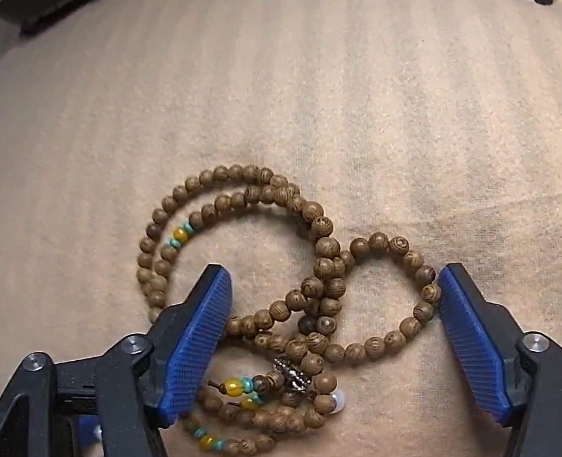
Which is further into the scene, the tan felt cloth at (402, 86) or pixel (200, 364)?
The tan felt cloth at (402, 86), I'd say.
